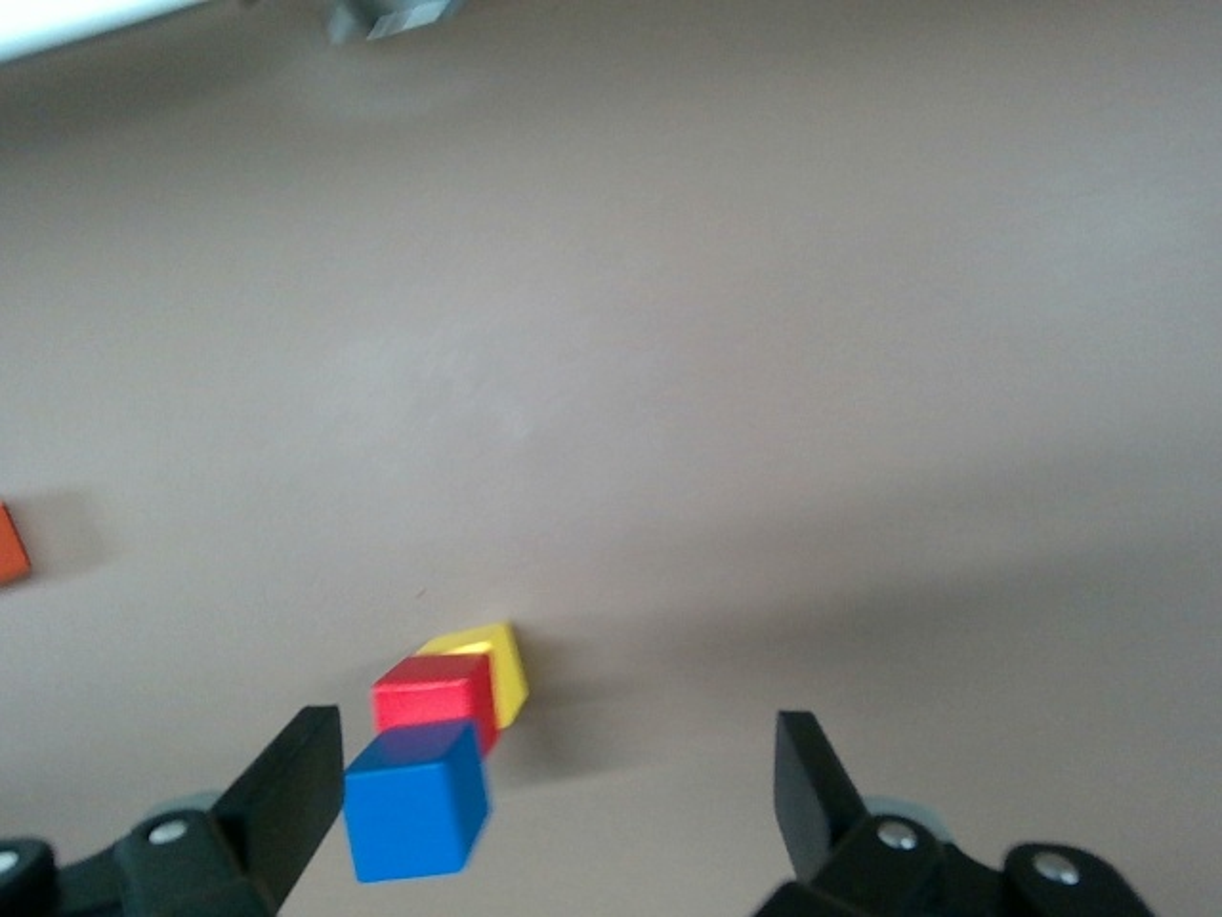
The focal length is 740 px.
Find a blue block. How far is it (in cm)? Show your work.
Location: (417, 807)
Endpoints: (405, 726), (426, 876)
Apparent span = √((426 - 405)² + (876 - 726)²) = 151 px
Real span ≈ 6.3 cm
Distance from the camera = focal length × real span / apparent span = 740 × 6.3 / 151 = 30.9 cm
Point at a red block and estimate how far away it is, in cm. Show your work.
Location: (426, 688)
Endpoints: (373, 703), (493, 703)
Apparent span = 493 - 373 = 120 px
Real span ≈ 5.7 cm
Distance from the camera = focal length × real span / apparent span = 740 × 5.7 / 120 = 35.1 cm
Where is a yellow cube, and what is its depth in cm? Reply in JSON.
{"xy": [493, 639], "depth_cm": 41.9}
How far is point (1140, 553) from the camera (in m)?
0.416
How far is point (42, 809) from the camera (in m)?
0.473
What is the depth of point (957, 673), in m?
0.428
